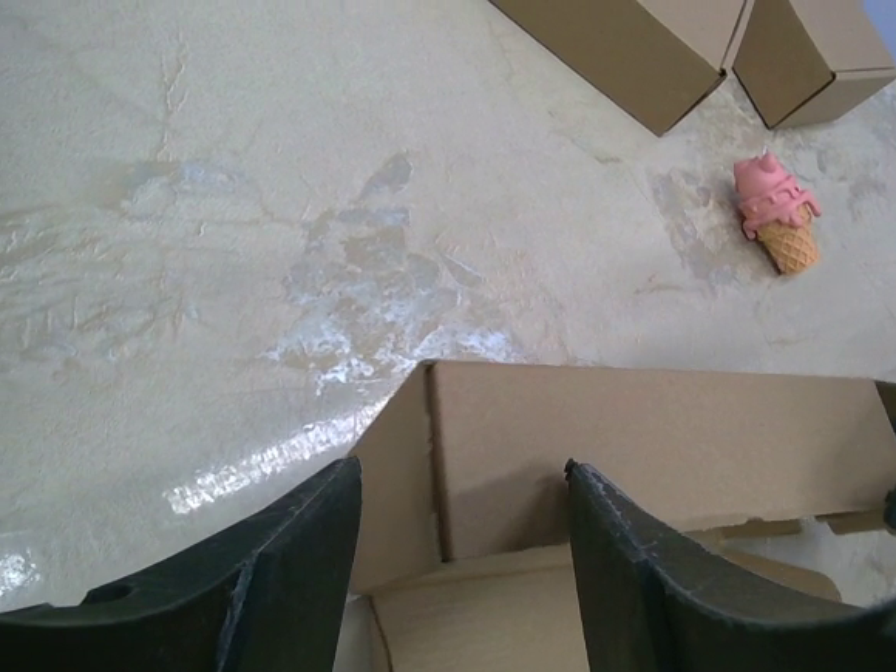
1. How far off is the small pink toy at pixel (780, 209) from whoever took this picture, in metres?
Approximately 0.343 m.
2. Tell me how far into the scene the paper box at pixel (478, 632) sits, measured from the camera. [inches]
That's 8.7 in.
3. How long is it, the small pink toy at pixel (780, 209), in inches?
Approximately 2.9 in.
